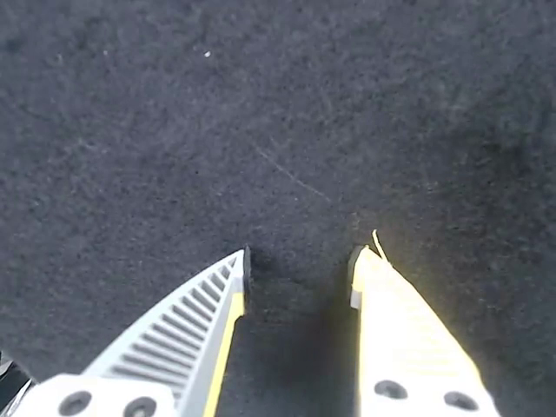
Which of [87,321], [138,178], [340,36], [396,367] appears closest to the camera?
[396,367]

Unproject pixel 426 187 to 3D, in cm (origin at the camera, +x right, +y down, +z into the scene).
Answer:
(5.4, -0.5, 13.4)

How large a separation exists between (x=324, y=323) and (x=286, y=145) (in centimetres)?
7.1

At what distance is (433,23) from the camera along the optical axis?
119 mm

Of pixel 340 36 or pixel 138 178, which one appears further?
pixel 138 178

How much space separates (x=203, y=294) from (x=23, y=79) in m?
0.10

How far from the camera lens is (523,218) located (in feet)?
0.44

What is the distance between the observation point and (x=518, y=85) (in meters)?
0.12

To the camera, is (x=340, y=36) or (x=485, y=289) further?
(x=485, y=289)

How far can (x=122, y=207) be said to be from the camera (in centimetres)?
14.7

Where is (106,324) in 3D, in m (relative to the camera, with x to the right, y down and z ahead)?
(-0.067, 0.050, 0.163)

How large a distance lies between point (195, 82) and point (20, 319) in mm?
123

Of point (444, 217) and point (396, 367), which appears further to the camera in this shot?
point (444, 217)

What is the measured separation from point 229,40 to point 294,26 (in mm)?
21

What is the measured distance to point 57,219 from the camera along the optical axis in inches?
5.94

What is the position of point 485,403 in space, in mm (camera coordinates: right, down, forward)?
(39, 36, 72)

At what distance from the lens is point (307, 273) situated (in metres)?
0.15

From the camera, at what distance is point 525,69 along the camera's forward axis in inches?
4.75

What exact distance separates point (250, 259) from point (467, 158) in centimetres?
8.2

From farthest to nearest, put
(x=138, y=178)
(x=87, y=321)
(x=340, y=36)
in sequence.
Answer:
(x=87, y=321), (x=138, y=178), (x=340, y=36)

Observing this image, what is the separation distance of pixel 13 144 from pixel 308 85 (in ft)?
0.35

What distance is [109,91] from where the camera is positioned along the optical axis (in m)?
0.14

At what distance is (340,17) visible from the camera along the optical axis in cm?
12.1
